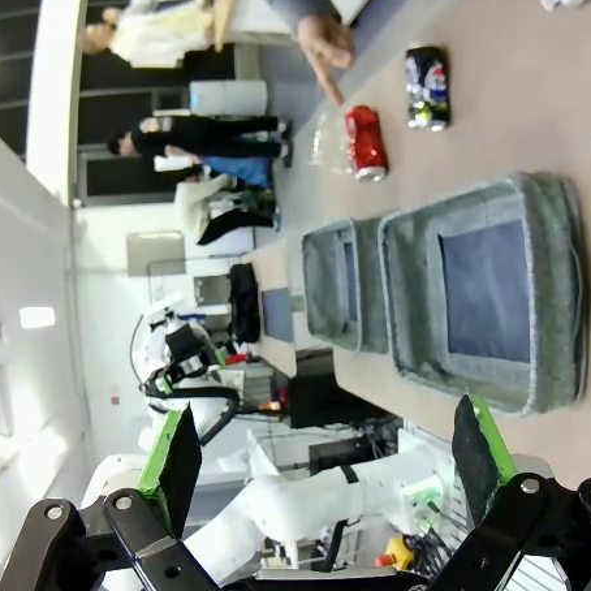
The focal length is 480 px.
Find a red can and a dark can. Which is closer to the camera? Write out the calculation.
Red can: pixel (367, 154), depth ≈ 76.2 cm
Dark can: pixel (427, 90), depth ≈ 56.7 cm
Depths: 56.7 < 76.2
Closer to the camera: dark can
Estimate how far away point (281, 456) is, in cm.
295.7
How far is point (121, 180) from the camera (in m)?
5.730
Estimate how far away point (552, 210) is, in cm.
37.8
